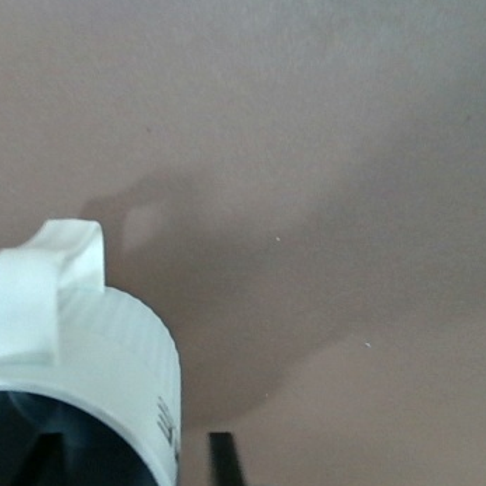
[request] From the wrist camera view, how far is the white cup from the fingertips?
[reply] 4.1 cm
